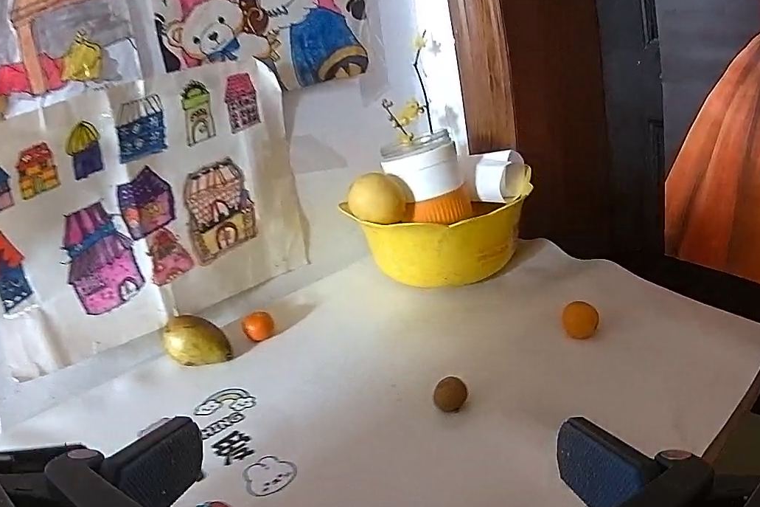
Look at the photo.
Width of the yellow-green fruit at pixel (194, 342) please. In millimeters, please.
48
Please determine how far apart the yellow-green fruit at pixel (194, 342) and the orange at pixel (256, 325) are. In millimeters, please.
69
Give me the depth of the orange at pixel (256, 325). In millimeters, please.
566
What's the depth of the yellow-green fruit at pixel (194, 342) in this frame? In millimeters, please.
526
